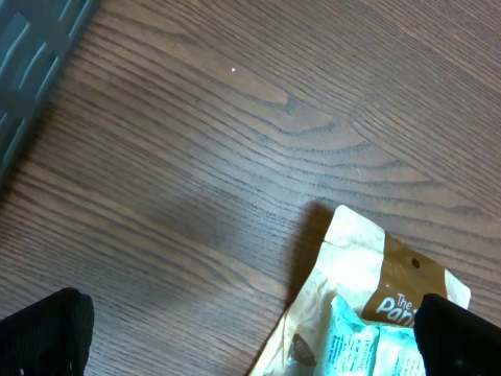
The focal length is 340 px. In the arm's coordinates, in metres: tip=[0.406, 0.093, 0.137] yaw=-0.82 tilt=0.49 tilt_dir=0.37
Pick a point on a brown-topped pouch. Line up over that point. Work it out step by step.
Brown-topped pouch: pixel (406, 276)
Going straight down, the gripper lands at: (208, 234)
Offset right in the picture: about 0.130 m
Offset up in the picture: about -0.026 m
Picture right, in the arm's axes = (cos(yaw), sin(yaw)) = (cos(-0.82), sin(-0.82)) = (0.682, -0.731)
Picture up, in the arm's axes = (-sin(yaw), cos(yaw)) = (0.731, 0.682)
Move = offset right * picture right + offset up * picture up = 0.130 * (0.682, -0.731) + (-0.026) * (0.731, 0.682) = (0.070, -0.113) m
Goal = tip + move = (0.406, 0.093) + (0.070, -0.113) = (0.476, -0.020) m
Distance to move = sqrt(0.070^2 + (-0.113)^2) = 0.133 m
Lined up before moving (within 0.02 m)? 0.133 >= 0.02, so no
